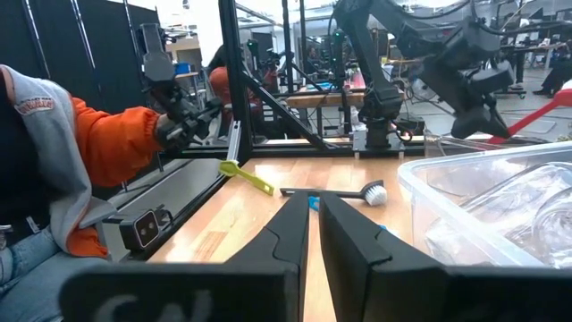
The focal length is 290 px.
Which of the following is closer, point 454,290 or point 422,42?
point 454,290

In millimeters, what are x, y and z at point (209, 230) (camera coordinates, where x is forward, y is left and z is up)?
(490, 130, -118)

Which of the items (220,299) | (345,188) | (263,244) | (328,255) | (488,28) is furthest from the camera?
(345,188)

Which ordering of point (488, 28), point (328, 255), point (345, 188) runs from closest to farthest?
point (328, 255) < point (488, 28) < point (345, 188)

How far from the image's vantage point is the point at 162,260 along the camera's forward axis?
0.416 meters

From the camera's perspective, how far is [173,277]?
35 millimetres

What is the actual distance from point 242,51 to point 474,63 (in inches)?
21.42

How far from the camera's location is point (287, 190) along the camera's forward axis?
1.965 ft

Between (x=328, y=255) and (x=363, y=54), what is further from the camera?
(x=363, y=54)

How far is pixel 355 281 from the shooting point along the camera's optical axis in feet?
0.232

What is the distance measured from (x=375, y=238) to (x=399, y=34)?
0.626 metres

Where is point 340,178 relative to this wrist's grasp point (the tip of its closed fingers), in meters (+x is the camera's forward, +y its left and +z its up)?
(0.557, -0.114, -0.022)

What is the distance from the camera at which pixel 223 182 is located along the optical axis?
73.0cm

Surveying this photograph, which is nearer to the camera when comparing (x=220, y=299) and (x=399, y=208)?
(x=220, y=299)

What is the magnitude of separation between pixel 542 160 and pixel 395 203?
256 mm

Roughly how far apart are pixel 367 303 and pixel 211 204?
558 millimetres

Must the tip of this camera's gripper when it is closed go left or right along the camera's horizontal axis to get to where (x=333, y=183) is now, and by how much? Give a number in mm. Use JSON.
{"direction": "right", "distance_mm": 94}

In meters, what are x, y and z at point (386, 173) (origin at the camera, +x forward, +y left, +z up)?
(0.671, -0.232, -0.029)

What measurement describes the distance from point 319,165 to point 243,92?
11.35 inches

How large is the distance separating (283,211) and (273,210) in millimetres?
461

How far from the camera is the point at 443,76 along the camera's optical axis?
53.6cm

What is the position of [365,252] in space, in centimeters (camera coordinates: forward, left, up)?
(6.4, -1.7, -2.0)

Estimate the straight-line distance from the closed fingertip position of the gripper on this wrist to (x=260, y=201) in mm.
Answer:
483

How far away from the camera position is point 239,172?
719 millimetres

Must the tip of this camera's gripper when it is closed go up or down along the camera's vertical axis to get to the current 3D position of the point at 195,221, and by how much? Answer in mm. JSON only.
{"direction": "down", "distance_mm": 92}

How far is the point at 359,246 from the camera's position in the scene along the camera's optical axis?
0.067 meters

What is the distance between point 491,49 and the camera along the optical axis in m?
0.485
